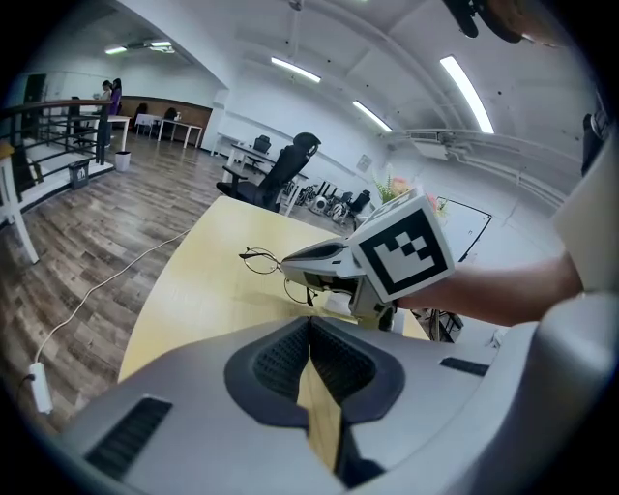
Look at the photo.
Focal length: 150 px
Quick one: depth of the spot at <293, 213>? In m, please. Digits only. -> 2.96
does the spot at <228, 242> exceed 0.6 m in distance from the camera
Yes or no? -> no
Straight-line distance, the spot at <431, 301> to the spot at <293, 213>? In m, please. Digits only. -> 2.96
